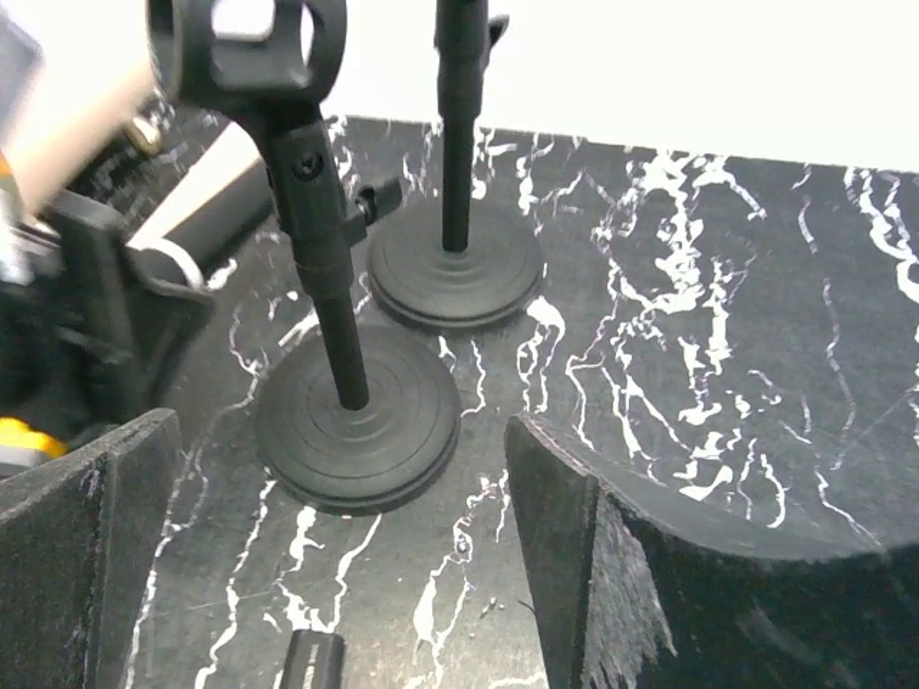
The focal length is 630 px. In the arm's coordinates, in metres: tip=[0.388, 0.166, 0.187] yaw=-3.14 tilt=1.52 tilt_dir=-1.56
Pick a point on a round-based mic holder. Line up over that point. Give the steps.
Round-based mic holder: pixel (356, 422)
Where the gripper would land: (393, 613)
Offset right in the image ≈ -0.015 m
Offset up in the image ≈ 0.091 m
Image right, in the arm's axes = (cos(yaw), sin(yaw)) = (cos(-3.14), sin(-3.14)) = (-1.000, -0.002)
Image up, in the arm's axes = (-sin(yaw), cos(yaw)) = (0.002, -1.000)
Move = offset right × image right + offset up × image up = -0.015 × (-1.000, -0.002) + 0.091 × (0.002, -1.000) = (0.015, -0.091) m
New position = tip + move = (0.388, 0.166) + (0.015, -0.091) = (0.403, 0.075) m
Length of the move = √(0.015² + (-0.091)²) = 0.092 m
Lined up already (within 0.02 m)? 0.092 ≥ 0.02, so no
